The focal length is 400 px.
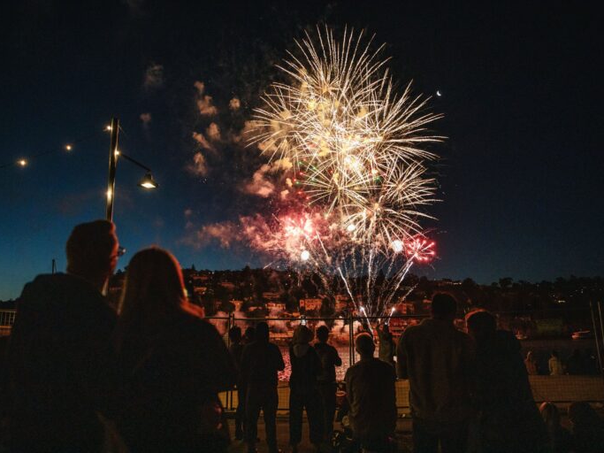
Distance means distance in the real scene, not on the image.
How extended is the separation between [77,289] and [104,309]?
0.15 metres

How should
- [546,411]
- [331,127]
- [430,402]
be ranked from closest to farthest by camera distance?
[430,402] < [546,411] < [331,127]

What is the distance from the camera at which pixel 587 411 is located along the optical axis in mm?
4015

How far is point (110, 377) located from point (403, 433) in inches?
261

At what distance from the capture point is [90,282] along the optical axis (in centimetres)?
202

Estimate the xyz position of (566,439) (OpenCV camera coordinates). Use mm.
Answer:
(2706, 2177, 4179)

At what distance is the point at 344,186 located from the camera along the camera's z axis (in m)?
15.9

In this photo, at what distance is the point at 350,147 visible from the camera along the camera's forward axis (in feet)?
47.9

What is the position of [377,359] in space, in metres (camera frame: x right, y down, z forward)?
(0.77, 1.37, 4.16)

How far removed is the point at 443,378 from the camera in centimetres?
354

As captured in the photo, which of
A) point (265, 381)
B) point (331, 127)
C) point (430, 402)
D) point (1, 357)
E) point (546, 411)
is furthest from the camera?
point (331, 127)

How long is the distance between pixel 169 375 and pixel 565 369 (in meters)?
16.1

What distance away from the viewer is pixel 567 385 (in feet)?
35.3

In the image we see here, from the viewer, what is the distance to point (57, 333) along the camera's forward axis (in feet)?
5.78

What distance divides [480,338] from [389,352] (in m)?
7.88

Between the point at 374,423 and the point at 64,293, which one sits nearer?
the point at 64,293

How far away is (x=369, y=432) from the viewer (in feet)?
12.7

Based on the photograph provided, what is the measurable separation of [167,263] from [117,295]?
1.12m

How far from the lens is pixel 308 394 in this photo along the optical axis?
20.3ft

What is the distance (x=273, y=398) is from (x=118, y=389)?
14.9 ft

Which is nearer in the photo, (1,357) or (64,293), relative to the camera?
(64,293)

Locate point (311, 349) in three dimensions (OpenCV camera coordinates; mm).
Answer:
(154, 1977, 6499)
